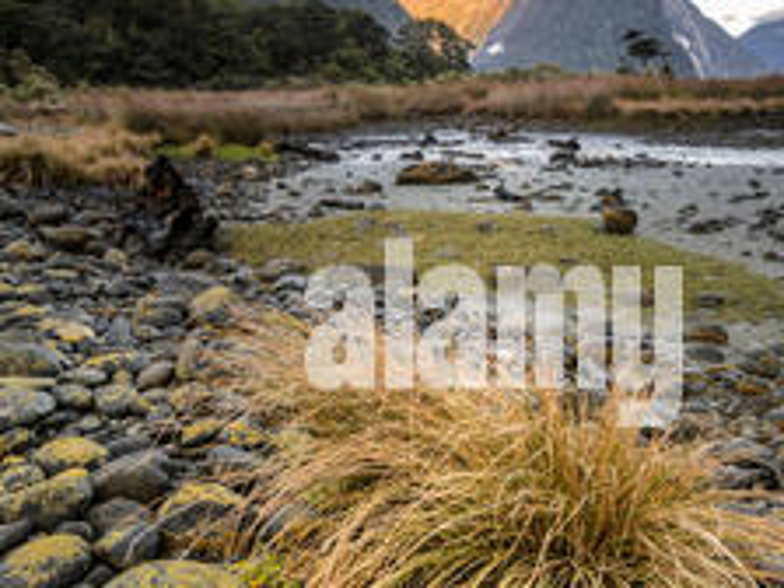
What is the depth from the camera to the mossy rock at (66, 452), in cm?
215.6
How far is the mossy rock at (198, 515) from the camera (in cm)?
192.6
